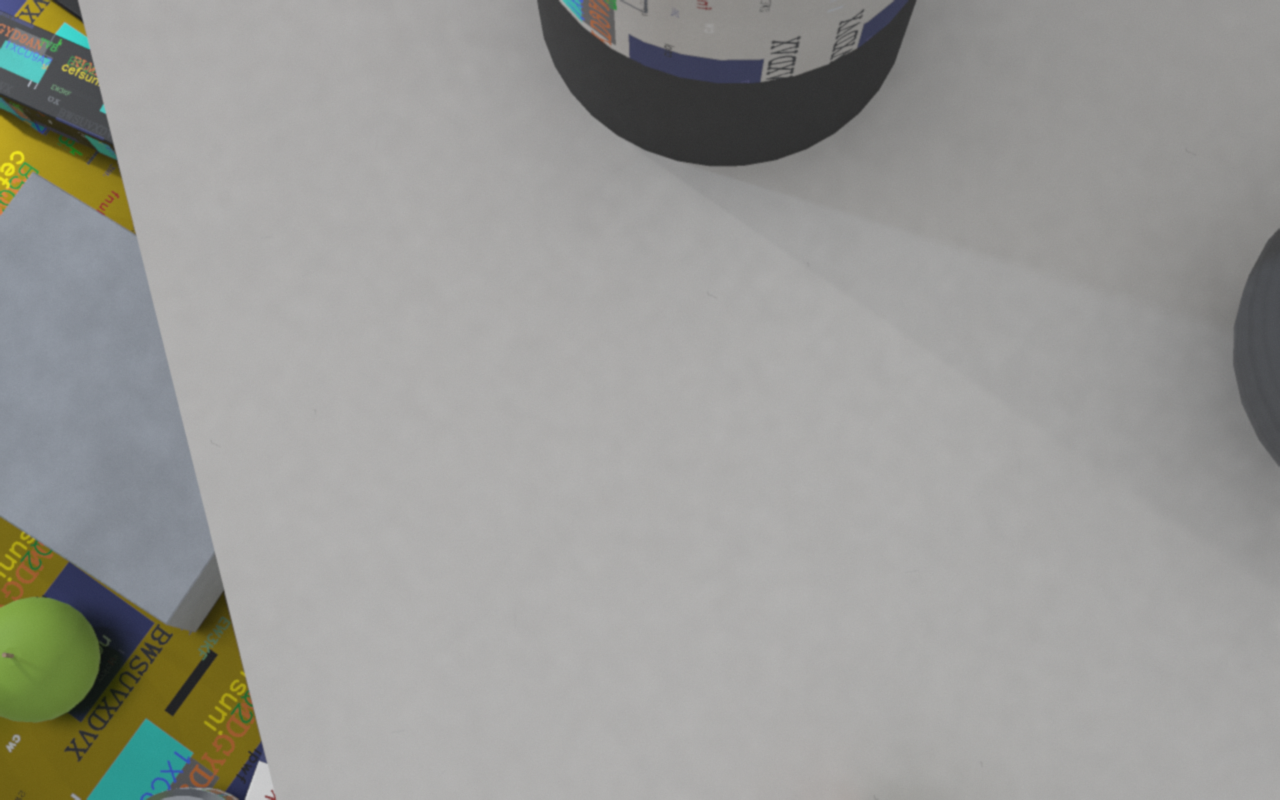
Which of pixel (650, 260) and pixel (159, 590) is the camera farther from?
(A) pixel (650, 260)
(B) pixel (159, 590)
Answer: (B) pixel (159, 590)
From where the camera stands, is pixel (571, 58) or the box @ (95, 410) closer?
(A) pixel (571, 58)
(B) the box @ (95, 410)
Answer: (A) pixel (571, 58)
Quick one: pixel (549, 777) or pixel (14, 513), which is farther out from the camera?
(A) pixel (549, 777)
(B) pixel (14, 513)
Answer: (B) pixel (14, 513)
The box @ (95, 410) from pixel (14, 513), distance?
(A) 35 millimetres
(B) 72 millimetres
(C) 145 millimetres
Answer: (B) 72 millimetres
How far is pixel (120, 534) from me, looking through this camera?
(A) 1763 millimetres
(B) 870 millimetres
(C) 429 millimetres
Answer: (B) 870 millimetres
